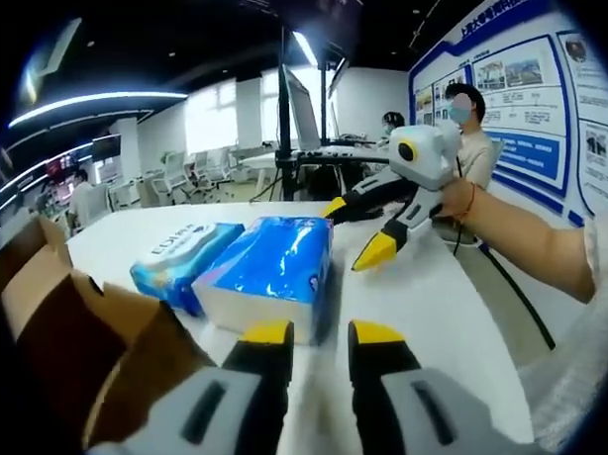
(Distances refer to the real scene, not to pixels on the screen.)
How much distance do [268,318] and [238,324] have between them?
0.04 m

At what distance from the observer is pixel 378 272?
228mm

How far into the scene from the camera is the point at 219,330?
16.2 cm

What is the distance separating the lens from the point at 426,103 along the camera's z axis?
2.54 meters

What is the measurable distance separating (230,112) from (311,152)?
4483 mm

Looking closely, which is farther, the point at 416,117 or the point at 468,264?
the point at 416,117

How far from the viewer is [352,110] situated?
11.655 feet

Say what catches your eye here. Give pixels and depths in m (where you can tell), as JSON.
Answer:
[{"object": "blue tissue pack", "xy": [267, 273], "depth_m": 0.152}, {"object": "masked person", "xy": [470, 130], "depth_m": 0.709}, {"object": "open brown cardboard box", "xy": [74, 337]}, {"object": "white table", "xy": [421, 318], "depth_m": 0.156}]

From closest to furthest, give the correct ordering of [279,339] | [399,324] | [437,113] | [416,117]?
[279,339] → [399,324] → [437,113] → [416,117]

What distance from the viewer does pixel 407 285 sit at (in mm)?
200

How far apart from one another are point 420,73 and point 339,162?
12.466 feet

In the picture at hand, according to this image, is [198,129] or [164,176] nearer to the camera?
[164,176]

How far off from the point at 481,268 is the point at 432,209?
1.79 metres

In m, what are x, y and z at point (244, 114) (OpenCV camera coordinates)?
(-1.324, -2.440, 3.891)

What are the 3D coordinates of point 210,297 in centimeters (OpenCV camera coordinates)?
(-7.4, 5.4, 14.6)

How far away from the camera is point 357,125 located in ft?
11.96

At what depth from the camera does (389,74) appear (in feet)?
10.25

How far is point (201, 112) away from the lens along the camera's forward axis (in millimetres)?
3933
